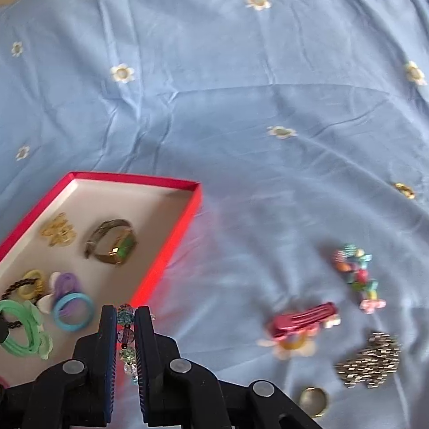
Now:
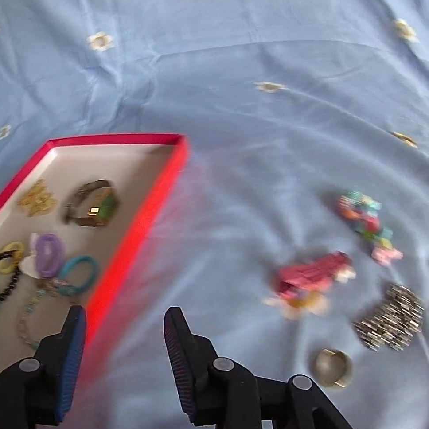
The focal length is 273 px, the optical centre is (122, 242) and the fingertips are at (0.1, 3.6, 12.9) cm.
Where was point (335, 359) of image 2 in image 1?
[316, 394]
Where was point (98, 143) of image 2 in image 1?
[117, 181]
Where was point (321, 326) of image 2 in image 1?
[307, 366]
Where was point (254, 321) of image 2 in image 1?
[249, 359]
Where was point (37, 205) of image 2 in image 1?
[58, 236]
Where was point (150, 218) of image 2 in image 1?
[165, 260]
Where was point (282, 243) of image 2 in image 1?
[279, 292]
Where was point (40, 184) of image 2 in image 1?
[62, 217]
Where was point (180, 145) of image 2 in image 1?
[194, 192]
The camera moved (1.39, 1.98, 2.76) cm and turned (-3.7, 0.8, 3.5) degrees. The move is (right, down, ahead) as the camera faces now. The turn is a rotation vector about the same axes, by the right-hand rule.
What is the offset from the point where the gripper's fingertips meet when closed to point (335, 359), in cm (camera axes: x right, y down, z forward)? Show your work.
In image 1: (316, 394)
Lens distortion: too large to triangulate
Depth by eye: about 11.0 cm
Right of the camera: about 12.2 cm
Down from the camera: about 6.8 cm
From the fingertips = (right, down, depth) - fingertips = (12.2, 6.8, 11.0) - (0.1, 3.6, 12.9) = (12.1, 3.2, -1.9) cm
Would the fingertips close on that exact spot? no
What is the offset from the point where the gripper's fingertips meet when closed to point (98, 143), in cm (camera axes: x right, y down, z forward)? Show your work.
In image 1: (117, 181)
Lens distortion: too large to triangulate
Depth by eye: about 33.4 cm
Right of the camera: about -3.1 cm
Down from the camera: about -12.7 cm
From the fingertips = (right, down, depth) - fingertips = (-3.1, -12.7, 33.4) - (0.1, 3.6, 12.9) = (-3.2, -16.3, 20.5) cm
Would the fingertips close on that exact spot? no
